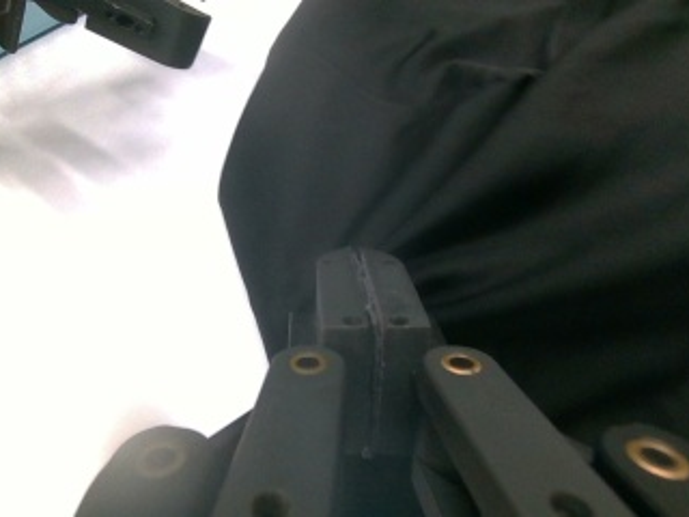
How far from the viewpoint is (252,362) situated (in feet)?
0.508

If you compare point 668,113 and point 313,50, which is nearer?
point 668,113

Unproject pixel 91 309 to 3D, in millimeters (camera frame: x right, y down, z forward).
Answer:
(-98, 20, 174)

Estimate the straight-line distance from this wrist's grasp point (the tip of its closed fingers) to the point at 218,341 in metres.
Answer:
0.070

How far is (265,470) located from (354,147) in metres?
0.162

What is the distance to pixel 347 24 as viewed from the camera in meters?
0.249

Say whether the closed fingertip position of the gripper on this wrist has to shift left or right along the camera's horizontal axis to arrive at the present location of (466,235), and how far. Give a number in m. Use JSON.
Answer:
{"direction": "right", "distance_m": 0.043}

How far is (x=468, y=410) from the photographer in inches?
2.51

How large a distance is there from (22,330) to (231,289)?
84mm

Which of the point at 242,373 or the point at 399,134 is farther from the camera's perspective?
the point at 399,134

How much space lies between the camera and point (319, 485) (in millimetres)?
50

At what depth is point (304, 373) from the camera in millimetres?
69

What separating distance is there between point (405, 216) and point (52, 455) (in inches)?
5.75

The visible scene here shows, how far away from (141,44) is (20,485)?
15.8cm

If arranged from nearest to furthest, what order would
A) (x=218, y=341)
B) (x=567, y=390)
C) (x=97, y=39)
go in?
(x=567, y=390) < (x=218, y=341) < (x=97, y=39)

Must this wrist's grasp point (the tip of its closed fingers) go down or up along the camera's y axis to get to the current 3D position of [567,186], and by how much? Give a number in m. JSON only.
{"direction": "up", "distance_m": 0.033}

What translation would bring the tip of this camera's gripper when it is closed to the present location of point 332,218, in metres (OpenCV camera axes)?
(-0.006, -0.022, 0.067)

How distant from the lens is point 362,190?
0.607ft

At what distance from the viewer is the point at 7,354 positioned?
167 millimetres

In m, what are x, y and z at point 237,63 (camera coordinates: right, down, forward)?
(-0.059, -0.108, 0.254)

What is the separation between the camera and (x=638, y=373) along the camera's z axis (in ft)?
0.403

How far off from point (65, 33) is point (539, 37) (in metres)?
0.292

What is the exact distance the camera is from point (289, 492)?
0.161ft

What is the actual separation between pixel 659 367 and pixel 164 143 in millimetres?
213

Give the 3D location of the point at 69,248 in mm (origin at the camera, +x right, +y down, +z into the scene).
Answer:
(-118, -4, 193)

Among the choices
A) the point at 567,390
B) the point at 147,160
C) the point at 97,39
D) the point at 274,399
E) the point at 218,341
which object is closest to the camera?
the point at 274,399

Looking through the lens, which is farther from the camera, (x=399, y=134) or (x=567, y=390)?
(x=399, y=134)
